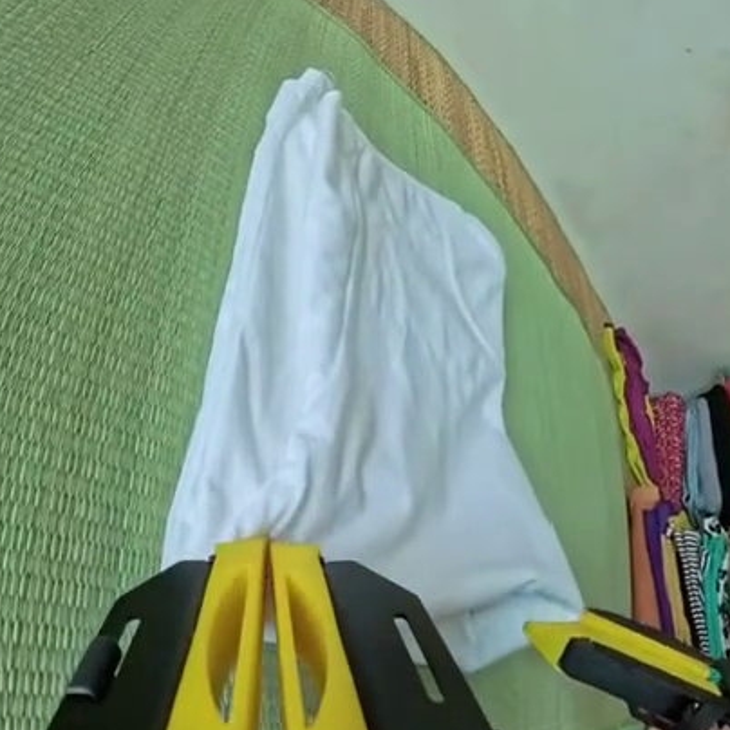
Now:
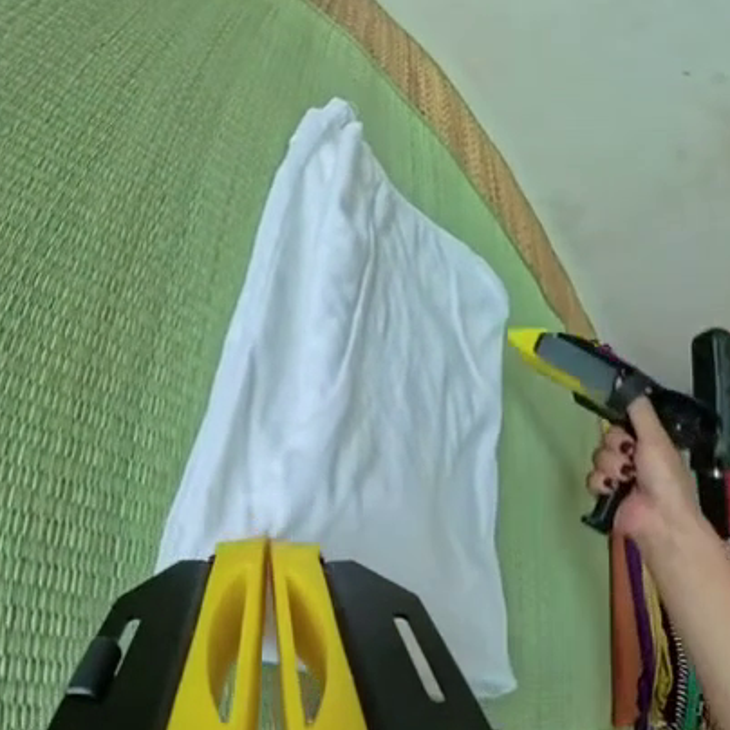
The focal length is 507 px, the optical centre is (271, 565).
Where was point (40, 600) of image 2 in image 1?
[46, 615]
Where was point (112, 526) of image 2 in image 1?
[116, 538]
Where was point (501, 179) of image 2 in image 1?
[507, 165]
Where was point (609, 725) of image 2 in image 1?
[631, 716]
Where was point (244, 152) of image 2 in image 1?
[241, 151]
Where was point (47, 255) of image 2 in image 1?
[43, 269]
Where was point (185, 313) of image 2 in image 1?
[184, 320]
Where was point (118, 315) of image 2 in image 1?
[116, 326]
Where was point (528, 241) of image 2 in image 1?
[537, 226]
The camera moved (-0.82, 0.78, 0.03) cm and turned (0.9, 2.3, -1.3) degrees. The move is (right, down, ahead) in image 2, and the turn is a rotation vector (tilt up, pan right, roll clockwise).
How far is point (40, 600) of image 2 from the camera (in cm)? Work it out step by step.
Match in image 1: (46, 615)
Lens distortion: too large to triangulate
Estimated depth: about 20.8 cm
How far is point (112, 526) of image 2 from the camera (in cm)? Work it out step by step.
Match in image 1: (116, 538)
Lens distortion: small
Without the rotation = (116, 538) rotated by (-0.9, -2.3, 1.3) degrees = (94, 542)
Disparity in x = 94 - 112 = -18 px
Pixels from centre = 94 - 271 = -177 px
Depth = (focal length * move right - pixels from centre * move ahead) / disparity = (507 * (-0.82) - (-177) * 0.03) / (-18) = (-415.74 - (-5.31)) / (-18) = -410.43 / (-18) = 22.8 cm
